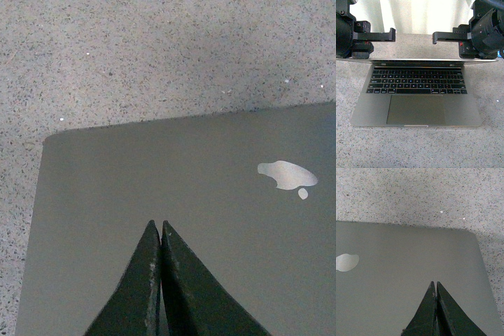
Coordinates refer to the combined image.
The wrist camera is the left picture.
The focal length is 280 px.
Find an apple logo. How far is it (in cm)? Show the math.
Location: (285, 175)
Endpoints: (259, 163), (309, 186)
Apparent span = √((309 - 259)² + (186 - 163)²) = 55 px
Physical span ≈ 4.7 cm
Distance = focal length · physical span / apparent span = 280 · 4.7 / 55 = 23.9 cm
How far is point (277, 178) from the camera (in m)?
0.240
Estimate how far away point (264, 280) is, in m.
0.206
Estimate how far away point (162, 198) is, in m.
0.226
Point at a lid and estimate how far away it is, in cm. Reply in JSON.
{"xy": [198, 231], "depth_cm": 21.8}
